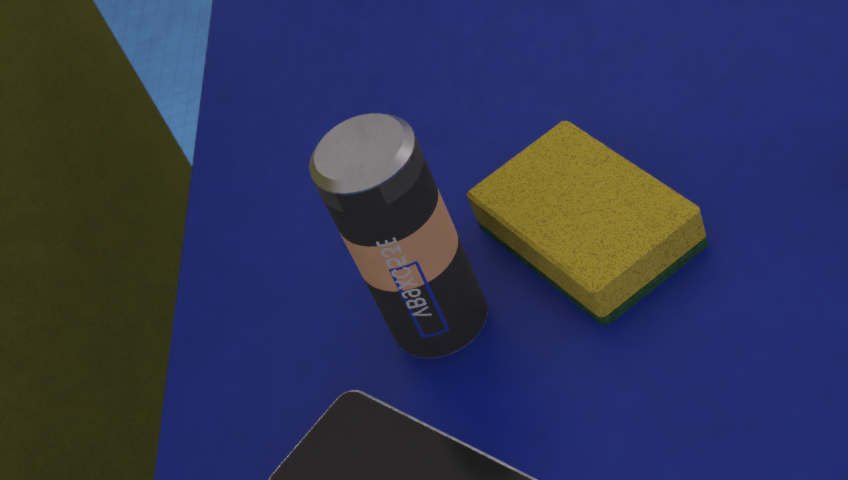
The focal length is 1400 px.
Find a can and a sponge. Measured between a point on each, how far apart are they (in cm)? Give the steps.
Can: at (399, 233), depth ≈ 66.7 cm
Sponge: at (588, 221), depth ≈ 72.9 cm
Offset across the image ≈ 9.7 cm
Depth offset = 72.9 - 66.7 = 6.2 cm
Distance = sqrt(offset across the image^2 + depth offset^2) = sqrt(9.7^2 + 6.2^2) = 11.5 cm
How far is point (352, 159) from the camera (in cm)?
65.5
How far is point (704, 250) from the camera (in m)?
0.730
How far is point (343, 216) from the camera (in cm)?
66.3
